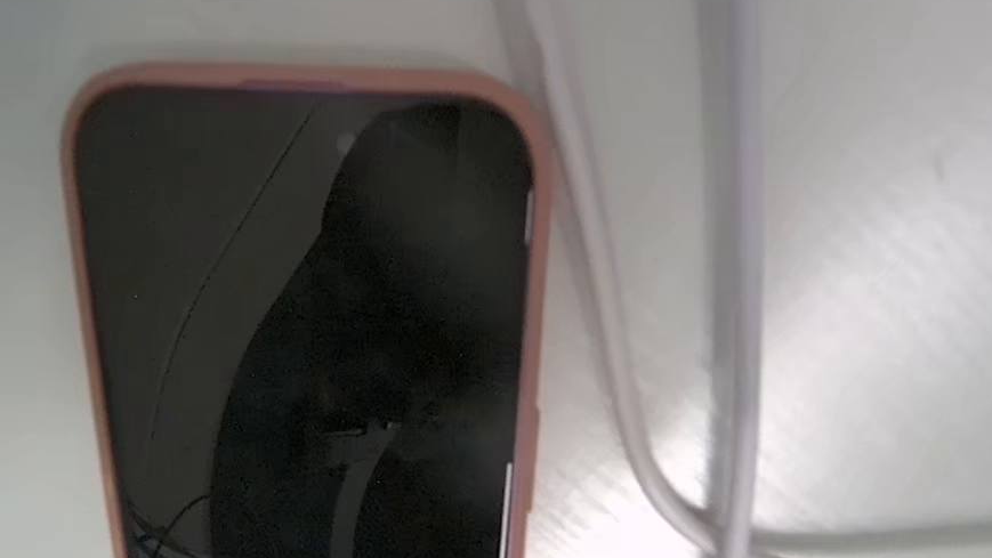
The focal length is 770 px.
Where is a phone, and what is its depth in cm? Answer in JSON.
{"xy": [301, 467], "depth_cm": 13.8}
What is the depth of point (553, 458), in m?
0.14
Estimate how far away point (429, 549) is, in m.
0.14
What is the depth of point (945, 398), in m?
0.13
